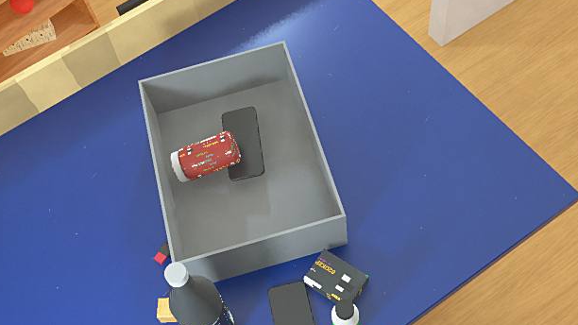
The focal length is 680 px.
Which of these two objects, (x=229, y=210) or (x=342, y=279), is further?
(x=229, y=210)

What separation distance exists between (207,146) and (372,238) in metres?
0.348

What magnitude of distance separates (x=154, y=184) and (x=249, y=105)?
0.841 ft

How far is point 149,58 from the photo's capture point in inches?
59.63

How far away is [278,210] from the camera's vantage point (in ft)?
4.257

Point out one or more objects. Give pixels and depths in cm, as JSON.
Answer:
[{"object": "jar", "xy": [205, 157], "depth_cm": 126.6}, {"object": "bottle", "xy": [346, 319], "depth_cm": 109.0}, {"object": "box", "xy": [335, 278], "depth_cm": 119.3}]

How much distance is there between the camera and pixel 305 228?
114.8 centimetres

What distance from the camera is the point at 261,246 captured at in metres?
1.162

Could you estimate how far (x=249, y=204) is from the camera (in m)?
1.309

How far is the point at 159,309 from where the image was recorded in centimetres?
119.2

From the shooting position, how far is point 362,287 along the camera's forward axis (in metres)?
1.188

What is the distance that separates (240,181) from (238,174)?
0.032 meters

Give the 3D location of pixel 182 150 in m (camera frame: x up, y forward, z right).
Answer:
(0.022, 1.282, -0.200)

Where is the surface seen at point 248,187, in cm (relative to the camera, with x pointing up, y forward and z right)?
(-4.8, 132.7, -7.8)

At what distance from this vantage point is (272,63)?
1392 millimetres

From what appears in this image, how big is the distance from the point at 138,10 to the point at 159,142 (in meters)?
0.299
